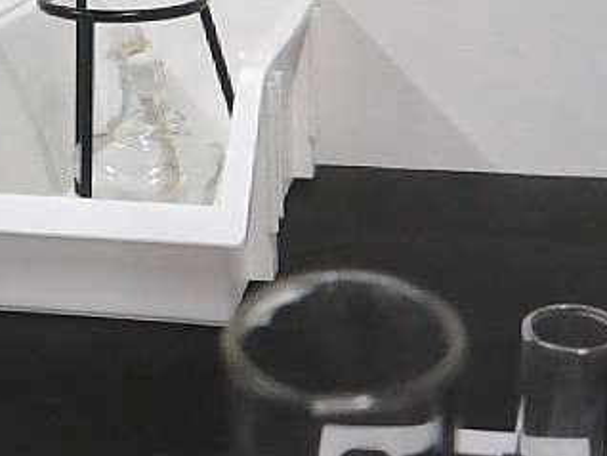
Q1. Can you tell me which is farther away, the point at (285,325) or the point at (216,443)?
A1. The point at (216,443)

Q2. How far from the camera would you say the point at (409,69) is?
A2. 58.8 centimetres

Q3. Estimate how far the point at (453,0) lies from the point at (216,443) in the physical scene.
A3. 32.7 centimetres

Q4. How much distance separates the camera from the point at (396,117)?
A4. 60.2 centimetres

Q5. Work out how far the point at (54,42) is from the camera's viewpoint.
A5. 54.0 centimetres

Q6. Range to the point at (535,172)?
A6. 60.1 centimetres

Q7. Camera distance of the point at (453,0)?
A7. 56.8 centimetres

Q8. How far is the point at (535,172) from the point at (54,42)?
A8. 30.0 centimetres

